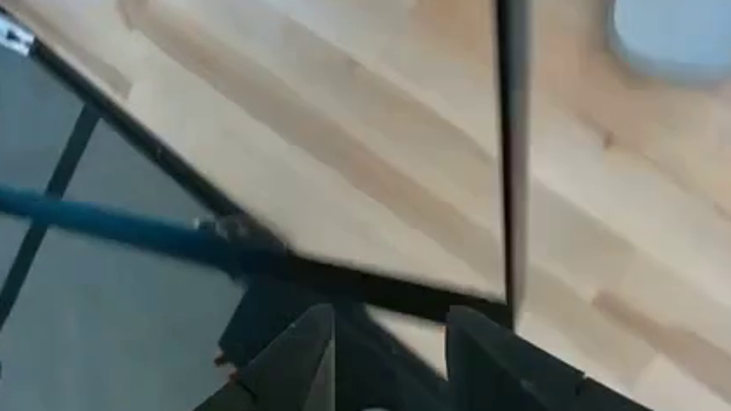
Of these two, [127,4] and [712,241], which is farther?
[127,4]

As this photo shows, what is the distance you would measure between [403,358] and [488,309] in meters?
0.069

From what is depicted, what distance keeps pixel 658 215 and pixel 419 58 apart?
0.176 metres

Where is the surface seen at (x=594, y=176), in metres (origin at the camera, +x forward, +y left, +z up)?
(0.338, -0.136, 0.017)

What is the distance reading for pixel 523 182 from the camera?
353 millimetres

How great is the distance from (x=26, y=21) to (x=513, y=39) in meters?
0.444

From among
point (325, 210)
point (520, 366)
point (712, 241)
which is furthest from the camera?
point (325, 210)

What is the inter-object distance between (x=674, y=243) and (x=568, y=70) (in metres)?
0.118

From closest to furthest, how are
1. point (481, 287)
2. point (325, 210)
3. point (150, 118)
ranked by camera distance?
point (481, 287) → point (325, 210) → point (150, 118)

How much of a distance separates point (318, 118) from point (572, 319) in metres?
0.217

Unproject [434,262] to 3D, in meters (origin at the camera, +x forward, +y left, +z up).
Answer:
(0.375, -0.046, -0.038)

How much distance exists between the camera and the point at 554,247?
1.138 ft

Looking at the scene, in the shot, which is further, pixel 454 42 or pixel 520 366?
pixel 454 42

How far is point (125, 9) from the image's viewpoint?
1.554 feet

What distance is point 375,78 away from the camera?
38.9 centimetres

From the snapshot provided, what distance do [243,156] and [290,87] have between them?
0.211 feet

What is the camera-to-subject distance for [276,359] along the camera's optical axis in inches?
3.15

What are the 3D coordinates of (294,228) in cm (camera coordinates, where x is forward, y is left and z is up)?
(41.5, 5.3, -1.7)

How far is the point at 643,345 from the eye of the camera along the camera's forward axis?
1.077ft

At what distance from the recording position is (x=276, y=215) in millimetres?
420

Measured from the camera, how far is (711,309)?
0.316m

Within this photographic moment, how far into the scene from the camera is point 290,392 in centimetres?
6.9

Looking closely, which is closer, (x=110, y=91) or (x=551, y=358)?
(x=551, y=358)
